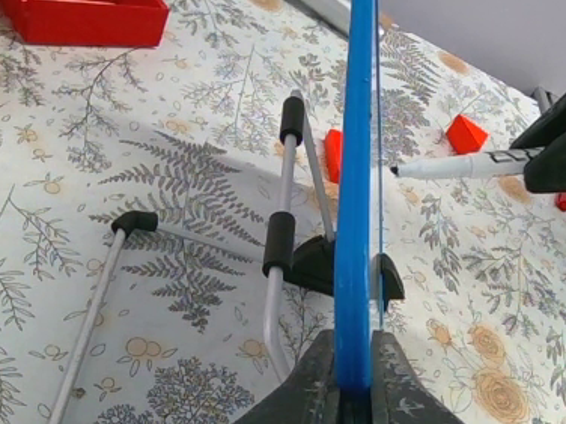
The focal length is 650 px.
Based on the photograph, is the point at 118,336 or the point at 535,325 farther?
the point at 535,325

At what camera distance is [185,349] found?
0.33 m

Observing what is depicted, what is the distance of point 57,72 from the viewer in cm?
44.4

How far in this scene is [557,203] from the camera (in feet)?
1.98

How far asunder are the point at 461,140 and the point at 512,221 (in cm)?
9.4

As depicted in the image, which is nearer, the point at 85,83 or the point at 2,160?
the point at 2,160

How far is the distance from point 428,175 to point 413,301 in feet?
0.61

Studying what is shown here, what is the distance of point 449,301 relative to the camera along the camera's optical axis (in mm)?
434

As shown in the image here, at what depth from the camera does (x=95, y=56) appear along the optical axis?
474 millimetres

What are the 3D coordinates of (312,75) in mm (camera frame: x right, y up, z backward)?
(28, 119, -584)

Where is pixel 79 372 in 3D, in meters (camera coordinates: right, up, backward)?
(-0.090, -0.072, -0.296)

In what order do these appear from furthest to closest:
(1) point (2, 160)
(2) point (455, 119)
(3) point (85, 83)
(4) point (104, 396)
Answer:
(2) point (455, 119)
(3) point (85, 83)
(1) point (2, 160)
(4) point (104, 396)

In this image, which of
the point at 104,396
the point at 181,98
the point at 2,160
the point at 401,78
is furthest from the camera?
the point at 401,78

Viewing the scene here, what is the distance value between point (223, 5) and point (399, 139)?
0.20 m

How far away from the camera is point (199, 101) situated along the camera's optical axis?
48.5 centimetres

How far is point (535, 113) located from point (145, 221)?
545 mm

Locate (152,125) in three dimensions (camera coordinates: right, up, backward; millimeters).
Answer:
(-83, 56, -443)

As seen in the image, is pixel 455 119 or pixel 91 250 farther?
pixel 455 119

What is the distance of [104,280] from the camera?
336 millimetres

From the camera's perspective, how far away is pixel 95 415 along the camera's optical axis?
11.16 inches

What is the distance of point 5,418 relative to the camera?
26.9cm

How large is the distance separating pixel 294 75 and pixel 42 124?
0.768ft

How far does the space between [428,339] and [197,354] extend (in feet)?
0.50
